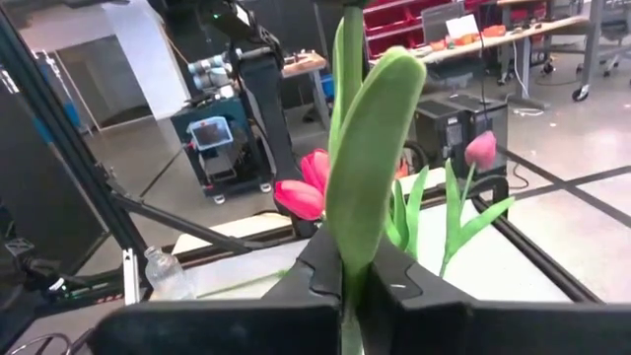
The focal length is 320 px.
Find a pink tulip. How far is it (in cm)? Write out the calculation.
Pixel: (481, 148)
Edges: (480, 134), (480, 171)
Span in pixels = 171 − 134 = 37 px
Real span ≈ 4.2 cm
Depth = focal length × real span ÷ span in pixels = 320 × 4.2 ÷ 37 = 36.3 cm
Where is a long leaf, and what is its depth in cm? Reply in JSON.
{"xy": [360, 246], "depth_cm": 7.7}
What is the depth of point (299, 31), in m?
3.940
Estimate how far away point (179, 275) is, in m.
0.623
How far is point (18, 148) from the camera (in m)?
2.233
